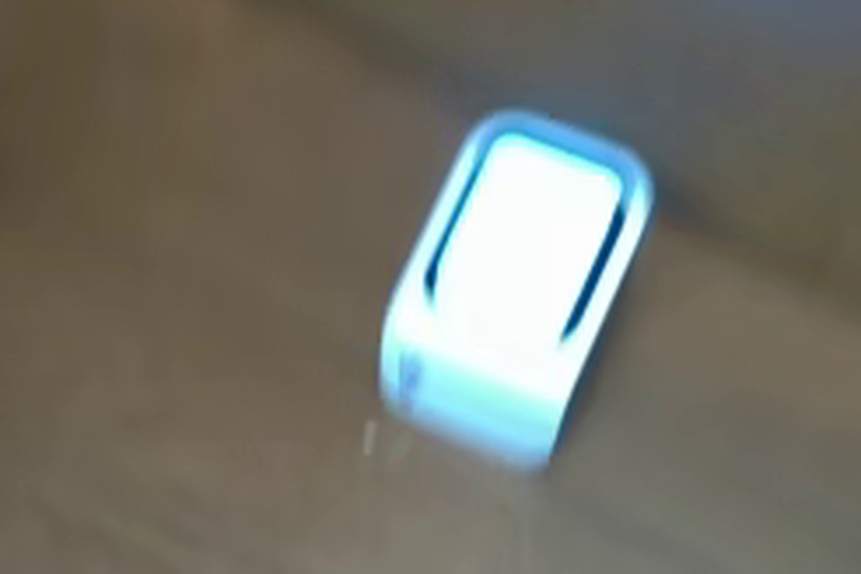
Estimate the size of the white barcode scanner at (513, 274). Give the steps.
Real size ≈ 15.1 cm
Opposite edges: (447, 434), (574, 131)
Size in pixels = √((574 − 447)² + (434 − 131)²) = 329 px
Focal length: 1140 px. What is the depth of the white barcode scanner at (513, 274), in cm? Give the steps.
Depth = focal length × real size ÷ size in pixels = 1140 × 15.1 ÷ 329 = 52.3 cm
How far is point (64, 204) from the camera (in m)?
0.62
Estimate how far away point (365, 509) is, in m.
0.53
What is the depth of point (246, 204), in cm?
61.3
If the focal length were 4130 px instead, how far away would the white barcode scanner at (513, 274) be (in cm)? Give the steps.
Depth = focal length × real size ÷ size in pixels = 4130 × 15.1 ÷ 329 = 189.6 cm
